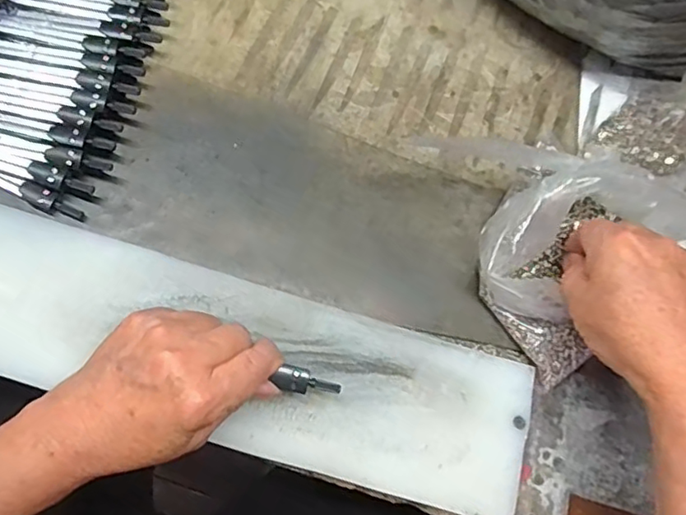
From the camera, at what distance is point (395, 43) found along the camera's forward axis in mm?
434

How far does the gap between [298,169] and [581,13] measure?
20.8 cm

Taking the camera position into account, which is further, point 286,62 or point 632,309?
point 286,62

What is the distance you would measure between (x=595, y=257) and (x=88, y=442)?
0.281m

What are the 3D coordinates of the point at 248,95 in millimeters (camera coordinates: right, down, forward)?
(-66, -113, 397)

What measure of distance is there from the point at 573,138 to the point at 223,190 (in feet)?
0.828

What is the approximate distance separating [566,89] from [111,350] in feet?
1.204

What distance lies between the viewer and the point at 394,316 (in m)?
0.381

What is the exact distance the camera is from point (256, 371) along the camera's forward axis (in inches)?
11.84

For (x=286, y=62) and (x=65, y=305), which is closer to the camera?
(x=65, y=305)

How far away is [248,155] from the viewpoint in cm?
38.7

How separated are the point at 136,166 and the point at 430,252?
0.201 metres

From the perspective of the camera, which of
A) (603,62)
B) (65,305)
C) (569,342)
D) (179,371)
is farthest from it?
(603,62)

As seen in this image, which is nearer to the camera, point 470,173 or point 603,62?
point 470,173

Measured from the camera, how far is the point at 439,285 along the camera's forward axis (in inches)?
15.51

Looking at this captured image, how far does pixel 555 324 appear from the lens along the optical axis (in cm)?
38.5

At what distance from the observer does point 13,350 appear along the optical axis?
0.308m

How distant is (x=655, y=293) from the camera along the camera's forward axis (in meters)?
0.329

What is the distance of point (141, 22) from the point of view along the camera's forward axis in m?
0.374

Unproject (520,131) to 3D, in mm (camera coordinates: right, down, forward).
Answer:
(123, -91, 439)

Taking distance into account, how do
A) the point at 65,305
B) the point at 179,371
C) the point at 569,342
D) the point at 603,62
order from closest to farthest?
1. the point at 179,371
2. the point at 65,305
3. the point at 569,342
4. the point at 603,62

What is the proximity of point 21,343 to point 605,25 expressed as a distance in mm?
407

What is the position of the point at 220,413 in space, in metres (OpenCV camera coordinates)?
(-0.060, 0.075, 0.284)
